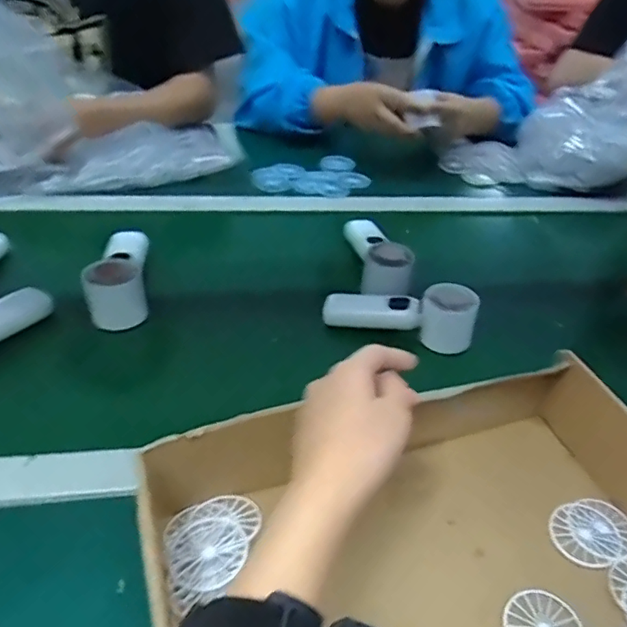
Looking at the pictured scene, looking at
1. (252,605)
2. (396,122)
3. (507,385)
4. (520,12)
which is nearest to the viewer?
(252,605)

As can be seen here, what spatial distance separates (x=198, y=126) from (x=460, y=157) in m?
0.465

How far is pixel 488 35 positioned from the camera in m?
1.007

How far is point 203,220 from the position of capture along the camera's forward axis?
772 mm

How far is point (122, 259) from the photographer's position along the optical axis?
59.8 centimetres

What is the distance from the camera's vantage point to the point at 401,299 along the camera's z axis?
57.8 cm

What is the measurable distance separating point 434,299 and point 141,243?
1.129 feet

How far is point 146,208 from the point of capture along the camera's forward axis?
76.0 cm

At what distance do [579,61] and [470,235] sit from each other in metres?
0.552

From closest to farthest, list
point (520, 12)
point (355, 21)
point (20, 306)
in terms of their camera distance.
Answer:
point (20, 306) → point (355, 21) → point (520, 12)

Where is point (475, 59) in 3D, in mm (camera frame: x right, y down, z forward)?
(301, -469, 1029)

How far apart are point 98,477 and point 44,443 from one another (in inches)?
8.50

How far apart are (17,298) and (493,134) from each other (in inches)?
33.97

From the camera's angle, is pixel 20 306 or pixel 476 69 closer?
pixel 20 306

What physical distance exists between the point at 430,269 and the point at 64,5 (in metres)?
0.697

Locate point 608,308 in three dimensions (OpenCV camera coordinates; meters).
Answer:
(0.350, -0.006, 0.629)

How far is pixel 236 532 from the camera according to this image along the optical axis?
1.231ft

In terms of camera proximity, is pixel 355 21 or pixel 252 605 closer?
pixel 252 605

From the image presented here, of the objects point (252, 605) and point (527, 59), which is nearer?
point (252, 605)

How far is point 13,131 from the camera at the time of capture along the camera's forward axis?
849 mm

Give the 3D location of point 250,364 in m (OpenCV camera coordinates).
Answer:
(-0.078, 0.065, 0.687)

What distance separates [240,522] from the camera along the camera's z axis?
1.254ft

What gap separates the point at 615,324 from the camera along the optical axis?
616mm
